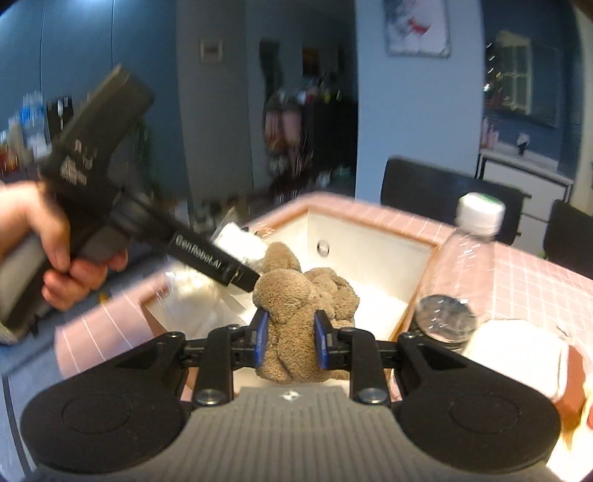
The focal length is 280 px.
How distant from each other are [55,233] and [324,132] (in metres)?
3.18

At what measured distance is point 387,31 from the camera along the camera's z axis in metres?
1.36

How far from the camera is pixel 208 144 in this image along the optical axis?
7.172 feet

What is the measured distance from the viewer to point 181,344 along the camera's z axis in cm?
8.8

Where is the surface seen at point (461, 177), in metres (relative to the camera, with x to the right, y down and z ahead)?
(0.445, -0.190, 0.609)

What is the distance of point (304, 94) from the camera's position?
2691mm

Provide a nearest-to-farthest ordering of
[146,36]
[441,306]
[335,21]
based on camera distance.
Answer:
[441,306], [146,36], [335,21]

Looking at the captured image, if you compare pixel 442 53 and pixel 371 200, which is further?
pixel 371 200

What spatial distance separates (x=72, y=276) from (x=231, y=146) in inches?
97.76

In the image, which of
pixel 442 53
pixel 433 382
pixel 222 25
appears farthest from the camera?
pixel 222 25

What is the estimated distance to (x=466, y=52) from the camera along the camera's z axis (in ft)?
3.72

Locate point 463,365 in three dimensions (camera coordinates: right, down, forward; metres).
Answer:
(0.053, 0.036, 0.069)

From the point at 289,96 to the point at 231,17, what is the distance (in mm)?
1139

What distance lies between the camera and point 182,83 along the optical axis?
5.779 feet

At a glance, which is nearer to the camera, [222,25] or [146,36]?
[146,36]

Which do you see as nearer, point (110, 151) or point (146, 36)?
point (110, 151)

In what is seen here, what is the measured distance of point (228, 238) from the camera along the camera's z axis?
0.823 feet

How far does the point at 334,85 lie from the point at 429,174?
3206 millimetres

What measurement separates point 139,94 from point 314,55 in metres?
3.47

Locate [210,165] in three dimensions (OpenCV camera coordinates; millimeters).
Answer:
(-701, -736, 2272)

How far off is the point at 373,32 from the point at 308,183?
72.79 inches

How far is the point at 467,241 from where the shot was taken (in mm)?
178

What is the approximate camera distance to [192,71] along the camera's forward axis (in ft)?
5.85
